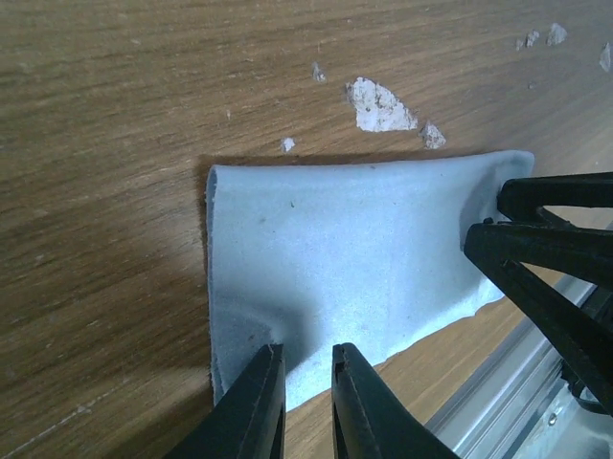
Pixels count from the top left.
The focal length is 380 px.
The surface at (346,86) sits 9.2 cm from the camera.
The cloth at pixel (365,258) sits 10.8 cm from the camera.
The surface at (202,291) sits 8.0 cm from the camera.
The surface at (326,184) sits 9.1 cm from the camera.
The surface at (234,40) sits 7.2 cm from the camera.
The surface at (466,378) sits 17.7 cm from the camera.
